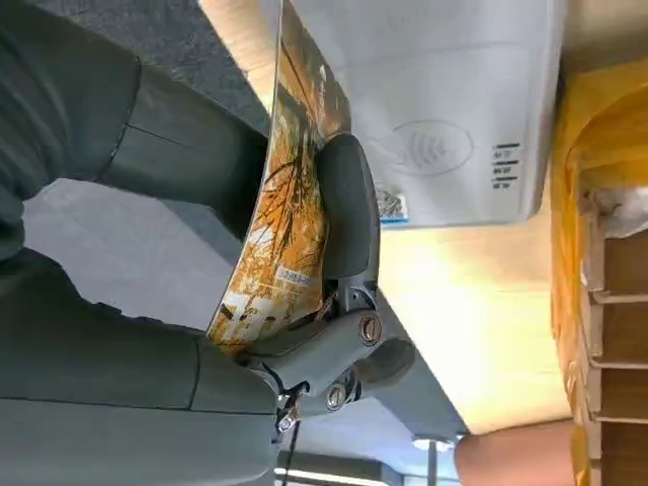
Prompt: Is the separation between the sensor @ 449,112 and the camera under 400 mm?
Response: yes

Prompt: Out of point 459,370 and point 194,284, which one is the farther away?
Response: point 194,284

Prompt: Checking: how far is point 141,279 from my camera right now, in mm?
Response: 2162 mm

